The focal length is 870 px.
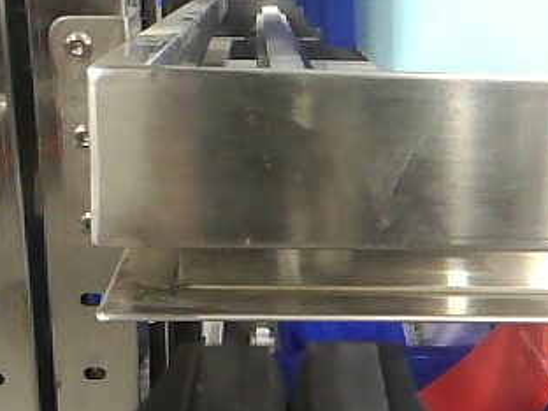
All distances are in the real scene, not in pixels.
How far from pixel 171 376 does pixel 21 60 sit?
357 mm

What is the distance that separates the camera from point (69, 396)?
0.50m

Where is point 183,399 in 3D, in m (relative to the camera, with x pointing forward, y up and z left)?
(0.093, -0.020, 0.010)

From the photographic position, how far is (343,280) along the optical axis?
36.2 cm

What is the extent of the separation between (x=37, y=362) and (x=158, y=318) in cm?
18.0

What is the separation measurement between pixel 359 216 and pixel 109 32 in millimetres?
172

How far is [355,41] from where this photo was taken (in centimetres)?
63.9

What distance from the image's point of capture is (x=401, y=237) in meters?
0.33

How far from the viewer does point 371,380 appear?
0.322 feet

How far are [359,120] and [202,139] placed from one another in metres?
0.06

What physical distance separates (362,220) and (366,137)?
3.2 cm

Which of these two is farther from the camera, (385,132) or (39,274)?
(39,274)

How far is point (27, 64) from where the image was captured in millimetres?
427

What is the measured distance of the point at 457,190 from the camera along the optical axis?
0.32 meters

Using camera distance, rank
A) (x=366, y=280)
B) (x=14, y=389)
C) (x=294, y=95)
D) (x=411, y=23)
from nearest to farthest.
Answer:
1. (x=294, y=95)
2. (x=366, y=280)
3. (x=411, y=23)
4. (x=14, y=389)

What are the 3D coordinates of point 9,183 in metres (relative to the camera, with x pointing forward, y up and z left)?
(0.444, 0.011, 0.135)

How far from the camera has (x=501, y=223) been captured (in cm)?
32.9

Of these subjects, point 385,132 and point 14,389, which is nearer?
point 385,132

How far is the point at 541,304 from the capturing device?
353mm

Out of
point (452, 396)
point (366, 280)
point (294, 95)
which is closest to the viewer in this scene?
point (294, 95)

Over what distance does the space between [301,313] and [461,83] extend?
108mm

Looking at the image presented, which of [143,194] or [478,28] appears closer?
[143,194]

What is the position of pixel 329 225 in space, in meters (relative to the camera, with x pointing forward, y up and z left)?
(0.327, -0.008, -0.021)
